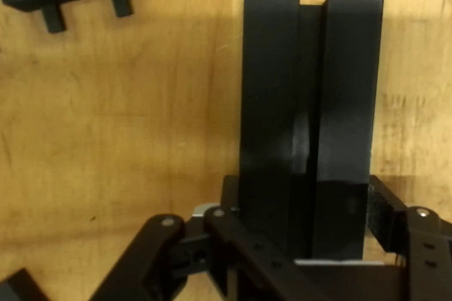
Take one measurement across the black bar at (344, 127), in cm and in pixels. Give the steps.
Physical span ≈ 2.4 cm
Edges: (319, 126), (372, 129)
Span in the image = √((372 - 319)² + (129 - 126)²) = 53 px
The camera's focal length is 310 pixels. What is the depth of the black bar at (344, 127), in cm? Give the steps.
Depth = focal length · physical span / span in the image = 310 · 2.4 / 53 = 14.0 cm
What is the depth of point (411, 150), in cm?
16.7
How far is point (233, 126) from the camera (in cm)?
16.6
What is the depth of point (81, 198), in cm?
17.3
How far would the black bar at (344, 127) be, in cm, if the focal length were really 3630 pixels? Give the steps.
Depth = focal length · physical span / span in the image = 3630 · 2.4 / 53 = 164.4 cm
